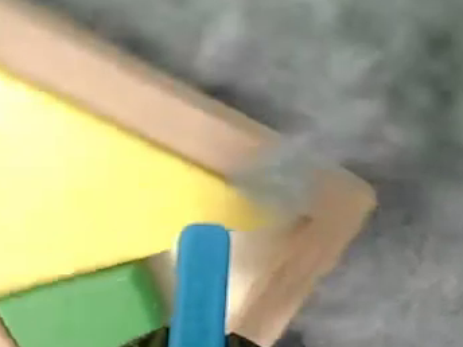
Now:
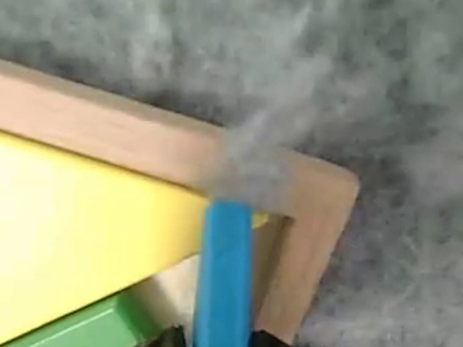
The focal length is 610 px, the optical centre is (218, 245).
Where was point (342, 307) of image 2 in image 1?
[338, 303]
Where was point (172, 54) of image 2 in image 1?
[239, 54]
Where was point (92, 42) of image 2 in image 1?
[164, 26]
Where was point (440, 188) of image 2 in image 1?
[451, 216]
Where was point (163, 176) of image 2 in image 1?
[209, 166]
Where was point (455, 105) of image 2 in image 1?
out of view
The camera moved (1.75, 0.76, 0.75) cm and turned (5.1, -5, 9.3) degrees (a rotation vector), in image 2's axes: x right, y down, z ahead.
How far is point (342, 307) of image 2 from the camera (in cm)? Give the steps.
In image 1: (338, 303)
Lens distortion: small
With the camera's turn undone = (338, 303) rotated by (-5.1, 5, -9.3) degrees = (409, 335)
Parallax in x = 409 - 342 = 67 px
Pixels from centre = 409 - 218 = 191 px
Depth = (focal length · move right - pixels from centre · move ahead) / parallax = (610 · 1.75 - 191 · 0.75) / 67 = (1067.5 - 143.25) / 67 = 924.25 / 67 = 13.8 cm
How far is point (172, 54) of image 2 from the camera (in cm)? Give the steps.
In image 1: (239, 54)
Lens distortion: small
With the camera's turn undone = (239, 54) rotated by (-5.1, 5, -9.3) degrees = (265, 106)
Parallax in x = 265 - 172 = 93 px
Pixels from centre = 265 - 218 = 47 px
Depth = (focal length · move right - pixels from centre · move ahead) / parallax = (610 · 1.75 - 47 · 0.75) / 93 = (1067.5 - 35.25) / 93 = 1032.25 / 93 = 11.1 cm
